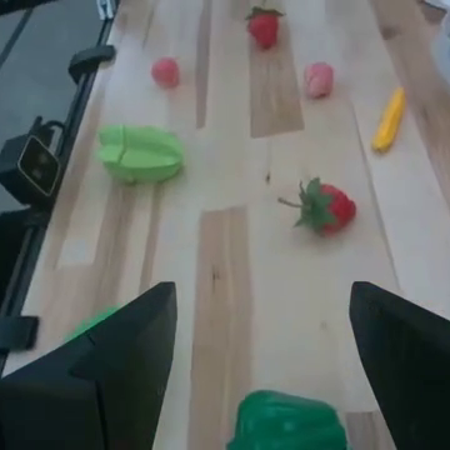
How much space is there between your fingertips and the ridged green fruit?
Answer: 25.3 centimetres
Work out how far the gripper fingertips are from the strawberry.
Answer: 16.9 centimetres
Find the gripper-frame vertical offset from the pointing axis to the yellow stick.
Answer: 2.5 centimetres up
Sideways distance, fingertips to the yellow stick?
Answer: 11.9 centimetres right
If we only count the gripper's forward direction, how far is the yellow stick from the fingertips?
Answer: 23.5 centimetres
